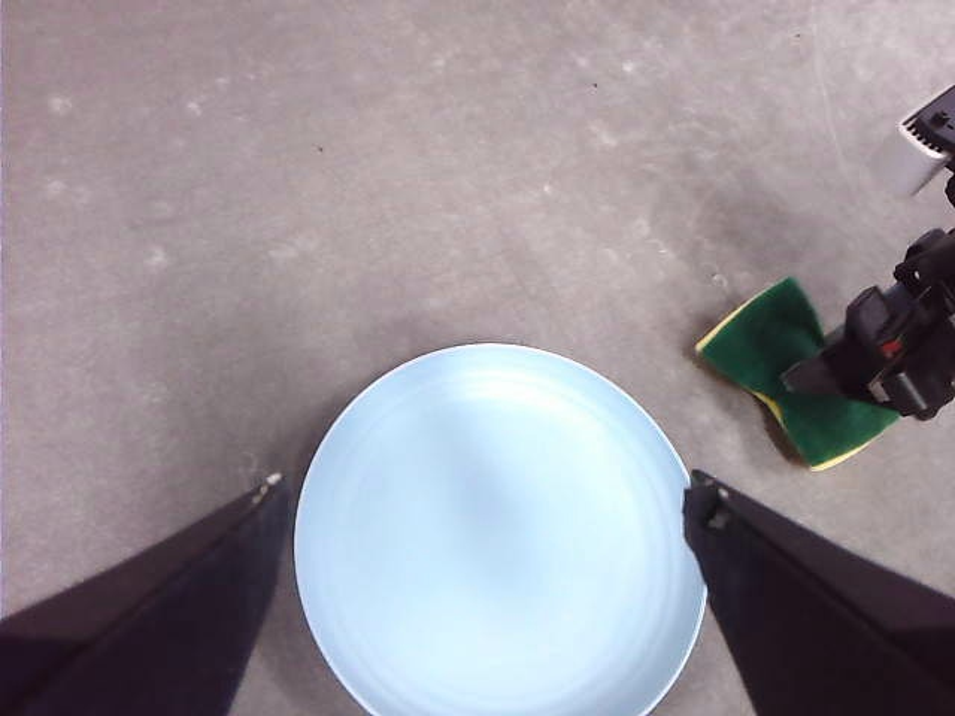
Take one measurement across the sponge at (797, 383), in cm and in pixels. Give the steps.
True size ≈ 10.5 cm
Edges: (740, 308), (851, 454)
Size in pixels = √((851 - 740)² + (454 - 308)²) = 183 px
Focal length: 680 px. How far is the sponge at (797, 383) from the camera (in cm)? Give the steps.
Distance = focal length × true size / size in pixels = 680 × 10.5 / 183 = 39.0 cm
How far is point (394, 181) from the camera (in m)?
0.461
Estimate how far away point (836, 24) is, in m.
0.649
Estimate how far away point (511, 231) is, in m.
0.457
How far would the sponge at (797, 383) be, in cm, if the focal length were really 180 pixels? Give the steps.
Distance = focal length × true size / size in pixels = 180 × 10.5 / 183 = 10.3 cm
